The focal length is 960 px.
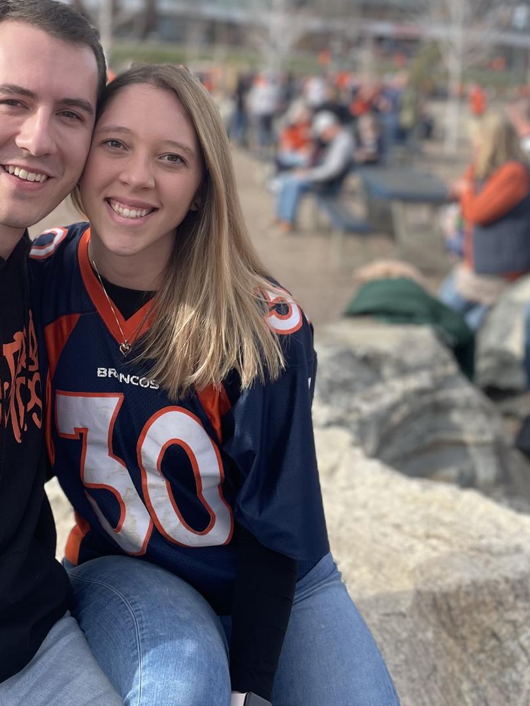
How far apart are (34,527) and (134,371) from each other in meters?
0.35

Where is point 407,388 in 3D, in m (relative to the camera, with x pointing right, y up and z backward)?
(0.60, -0.14, -4.16)

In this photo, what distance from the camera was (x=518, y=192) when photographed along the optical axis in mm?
5794

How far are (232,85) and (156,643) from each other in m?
24.9

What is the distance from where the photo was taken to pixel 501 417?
5440 mm

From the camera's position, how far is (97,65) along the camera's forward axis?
5.90 ft

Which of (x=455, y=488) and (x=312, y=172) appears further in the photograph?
(x=312, y=172)

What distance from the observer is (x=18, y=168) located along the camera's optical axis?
5.48 feet

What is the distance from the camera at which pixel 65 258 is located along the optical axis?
6.62 ft

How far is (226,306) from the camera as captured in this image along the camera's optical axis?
1894 millimetres

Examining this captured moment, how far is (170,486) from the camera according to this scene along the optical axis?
194 cm

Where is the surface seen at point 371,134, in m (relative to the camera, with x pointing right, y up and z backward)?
(1.40, 2.86, -12.43)

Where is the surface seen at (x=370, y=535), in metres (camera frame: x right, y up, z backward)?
(0.30, -0.52, -2.86)

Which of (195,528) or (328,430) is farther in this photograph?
(328,430)

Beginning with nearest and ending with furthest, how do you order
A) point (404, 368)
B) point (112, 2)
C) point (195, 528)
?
1. point (195, 528)
2. point (404, 368)
3. point (112, 2)

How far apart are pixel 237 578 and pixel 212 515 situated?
5.1 inches

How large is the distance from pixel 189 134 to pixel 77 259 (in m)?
0.36

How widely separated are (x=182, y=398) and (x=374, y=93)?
16.4m

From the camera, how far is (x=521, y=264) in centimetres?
597

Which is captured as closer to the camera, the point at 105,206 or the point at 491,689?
the point at 105,206

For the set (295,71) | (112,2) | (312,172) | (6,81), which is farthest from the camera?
(295,71)

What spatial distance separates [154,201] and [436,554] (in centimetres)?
140

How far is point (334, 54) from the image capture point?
45688 millimetres
